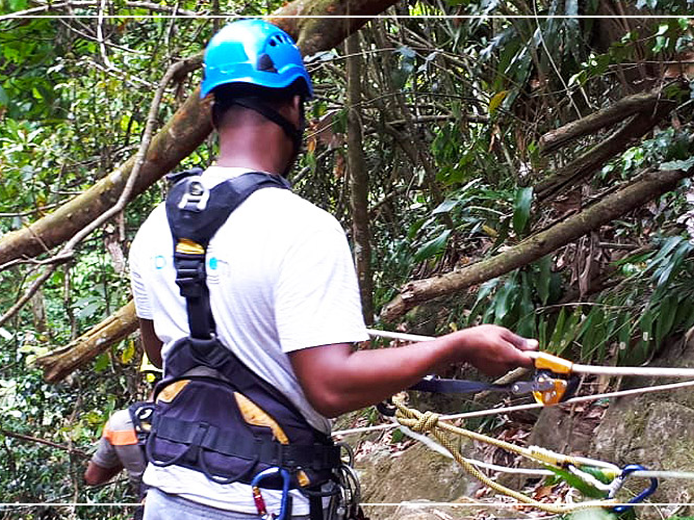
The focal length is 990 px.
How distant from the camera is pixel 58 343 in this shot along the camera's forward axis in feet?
13.3

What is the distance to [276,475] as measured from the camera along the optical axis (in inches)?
51.9

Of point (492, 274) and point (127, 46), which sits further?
point (127, 46)

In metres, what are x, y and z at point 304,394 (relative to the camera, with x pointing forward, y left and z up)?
(1.27, 0.05, -0.17)

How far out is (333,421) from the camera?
4.43 m

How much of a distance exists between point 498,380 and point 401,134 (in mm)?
1151

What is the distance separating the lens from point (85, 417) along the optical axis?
165 inches

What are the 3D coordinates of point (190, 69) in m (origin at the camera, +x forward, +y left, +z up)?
(2.84, 0.44, 0.54)

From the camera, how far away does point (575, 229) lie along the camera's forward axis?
9.55ft

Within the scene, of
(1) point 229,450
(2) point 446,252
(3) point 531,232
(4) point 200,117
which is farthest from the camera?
(2) point 446,252

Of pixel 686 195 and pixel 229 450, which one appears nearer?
pixel 229 450

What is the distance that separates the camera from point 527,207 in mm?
2897

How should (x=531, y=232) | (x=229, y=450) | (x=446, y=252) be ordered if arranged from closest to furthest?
1. (x=229, y=450)
2. (x=531, y=232)
3. (x=446, y=252)

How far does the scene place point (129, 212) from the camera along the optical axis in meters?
4.01

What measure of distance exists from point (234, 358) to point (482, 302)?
220 centimetres

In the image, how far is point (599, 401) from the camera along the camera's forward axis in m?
2.98

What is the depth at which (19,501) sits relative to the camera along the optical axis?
4.27 m

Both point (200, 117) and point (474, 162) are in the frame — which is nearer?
point (200, 117)

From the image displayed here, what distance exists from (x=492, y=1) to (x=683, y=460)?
1.54m

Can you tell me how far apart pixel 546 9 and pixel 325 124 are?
899 millimetres

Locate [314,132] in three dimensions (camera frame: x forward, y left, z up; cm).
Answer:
(366, 12, 47)

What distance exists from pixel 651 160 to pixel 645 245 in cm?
28

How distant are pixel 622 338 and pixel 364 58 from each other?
1.50 metres
